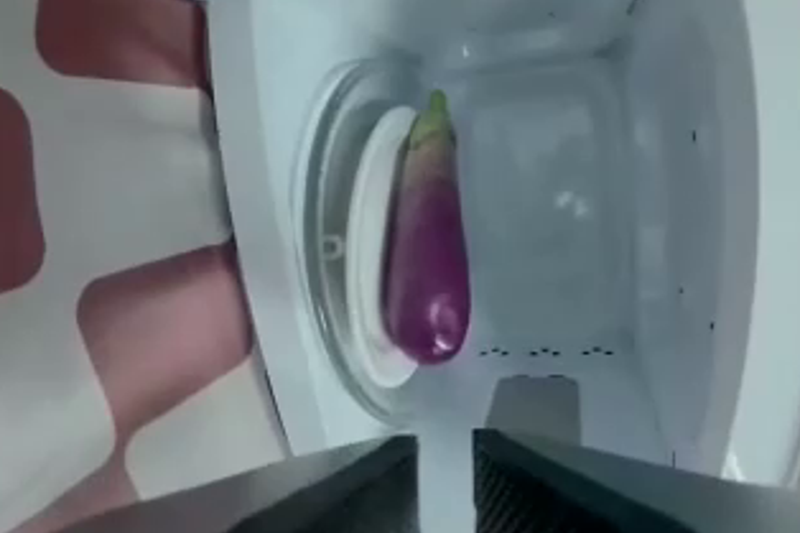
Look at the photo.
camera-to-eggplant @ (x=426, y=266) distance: 20.3 centimeters.
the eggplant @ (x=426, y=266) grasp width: 4.0 centimeters.
